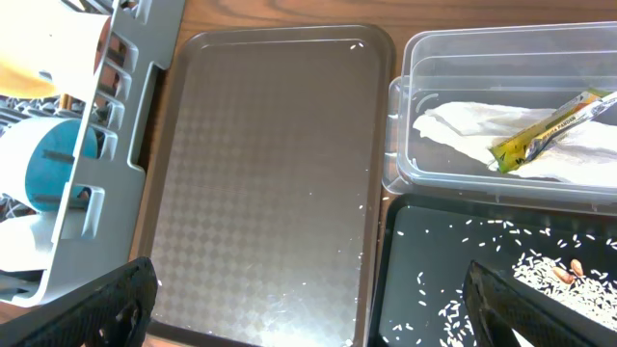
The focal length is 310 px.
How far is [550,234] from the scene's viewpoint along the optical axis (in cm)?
30.7

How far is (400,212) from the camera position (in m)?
0.346

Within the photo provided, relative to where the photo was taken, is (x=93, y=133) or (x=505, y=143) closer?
(x=505, y=143)

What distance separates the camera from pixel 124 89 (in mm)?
398

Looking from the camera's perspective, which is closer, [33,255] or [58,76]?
[33,255]

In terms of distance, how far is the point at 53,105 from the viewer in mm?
474

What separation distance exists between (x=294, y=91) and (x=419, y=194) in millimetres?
200

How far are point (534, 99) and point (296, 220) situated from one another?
0.945 ft

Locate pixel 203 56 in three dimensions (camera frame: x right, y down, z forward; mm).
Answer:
(-147, -167, 449)

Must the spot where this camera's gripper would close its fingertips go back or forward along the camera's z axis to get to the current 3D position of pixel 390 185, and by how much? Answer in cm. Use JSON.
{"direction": "forward", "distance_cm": 25.5}

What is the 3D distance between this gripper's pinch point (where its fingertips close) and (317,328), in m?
0.282

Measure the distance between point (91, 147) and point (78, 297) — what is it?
14.15 inches

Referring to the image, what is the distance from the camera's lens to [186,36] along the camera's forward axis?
46.7 cm

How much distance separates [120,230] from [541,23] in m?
0.566

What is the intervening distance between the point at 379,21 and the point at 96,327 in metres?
0.421

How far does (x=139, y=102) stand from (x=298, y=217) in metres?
0.263

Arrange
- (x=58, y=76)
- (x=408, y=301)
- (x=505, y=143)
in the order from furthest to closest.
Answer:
(x=58, y=76)
(x=408, y=301)
(x=505, y=143)

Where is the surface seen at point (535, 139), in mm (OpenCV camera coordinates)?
(207, -30, 280)

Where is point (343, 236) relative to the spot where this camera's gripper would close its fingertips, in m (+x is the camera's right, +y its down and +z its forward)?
(0.043, 0.038, 0.260)

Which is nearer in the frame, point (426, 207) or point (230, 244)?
point (426, 207)

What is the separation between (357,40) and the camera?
39.6 centimetres

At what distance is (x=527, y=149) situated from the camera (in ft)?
0.925

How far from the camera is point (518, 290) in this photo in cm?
7.2

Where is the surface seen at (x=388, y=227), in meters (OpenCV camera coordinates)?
(0.092, 0.062, 0.346)

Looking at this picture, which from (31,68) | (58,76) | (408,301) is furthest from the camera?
(31,68)

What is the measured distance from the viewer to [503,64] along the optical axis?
29.9 cm

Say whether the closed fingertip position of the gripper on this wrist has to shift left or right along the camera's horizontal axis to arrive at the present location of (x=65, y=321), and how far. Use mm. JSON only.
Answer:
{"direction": "left", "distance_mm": 50}
